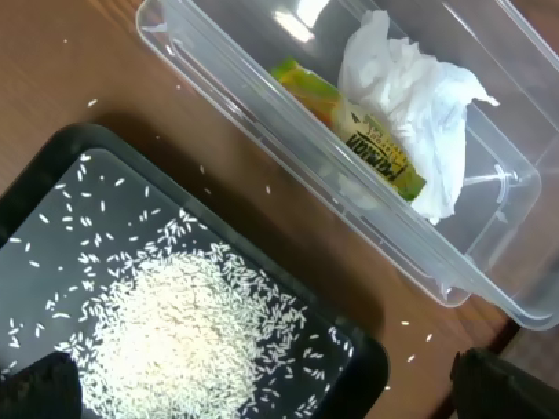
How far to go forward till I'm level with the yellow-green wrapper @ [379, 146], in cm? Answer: 21.9
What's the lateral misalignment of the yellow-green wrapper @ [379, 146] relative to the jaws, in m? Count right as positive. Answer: 0.078
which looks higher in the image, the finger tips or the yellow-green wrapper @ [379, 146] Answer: the yellow-green wrapper @ [379, 146]
